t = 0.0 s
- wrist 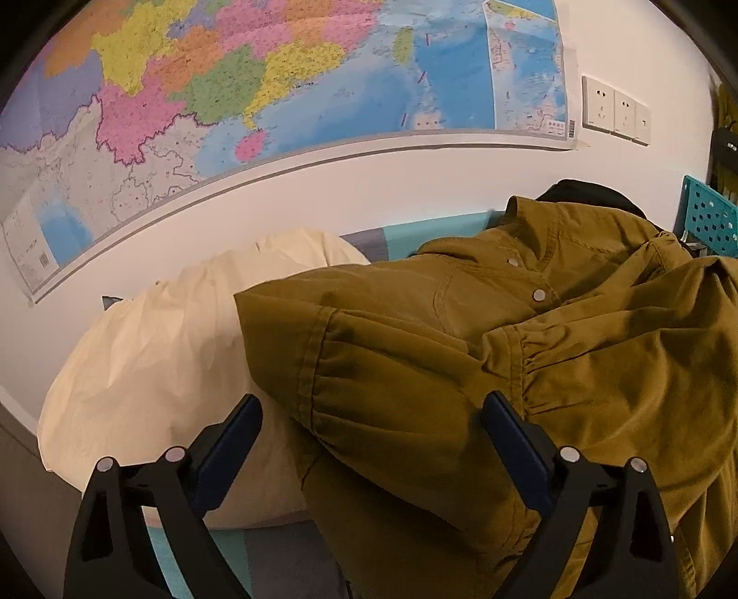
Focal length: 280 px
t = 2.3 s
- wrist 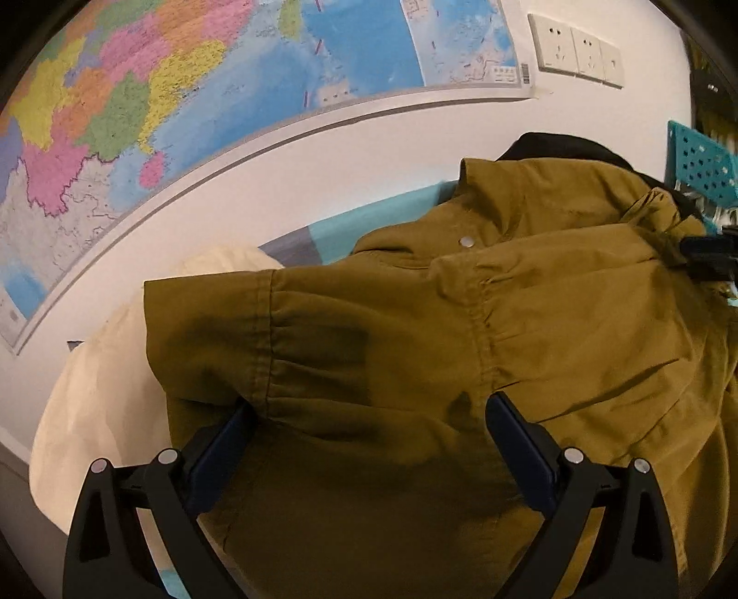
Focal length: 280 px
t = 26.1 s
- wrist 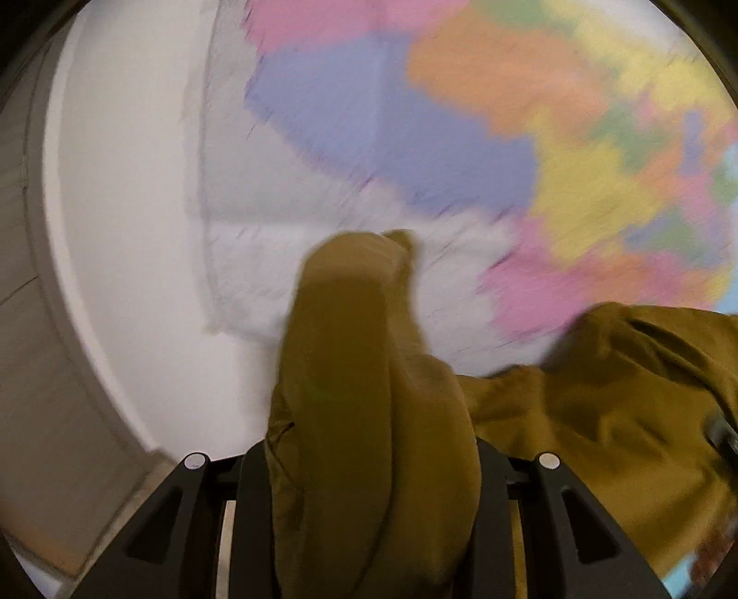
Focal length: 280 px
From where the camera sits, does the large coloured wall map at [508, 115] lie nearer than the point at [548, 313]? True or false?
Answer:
true
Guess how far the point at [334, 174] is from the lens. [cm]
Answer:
about 26.3 centimeters
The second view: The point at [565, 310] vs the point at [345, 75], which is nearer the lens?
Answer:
the point at [565, 310]
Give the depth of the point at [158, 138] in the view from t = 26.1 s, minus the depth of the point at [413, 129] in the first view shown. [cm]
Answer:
4.7 centimeters
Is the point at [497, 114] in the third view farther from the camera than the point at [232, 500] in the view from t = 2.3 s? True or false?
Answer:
true
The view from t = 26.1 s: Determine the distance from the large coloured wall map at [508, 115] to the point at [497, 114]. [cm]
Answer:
about 1.0 centimeters
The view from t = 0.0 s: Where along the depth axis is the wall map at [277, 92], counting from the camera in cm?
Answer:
about 21.0 centimeters
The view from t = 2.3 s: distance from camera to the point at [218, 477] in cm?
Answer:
about 7.1 centimeters
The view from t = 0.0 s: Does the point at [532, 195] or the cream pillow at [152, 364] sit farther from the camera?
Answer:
the point at [532, 195]
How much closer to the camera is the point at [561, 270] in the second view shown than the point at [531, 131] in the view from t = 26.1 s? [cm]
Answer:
5.5 centimeters
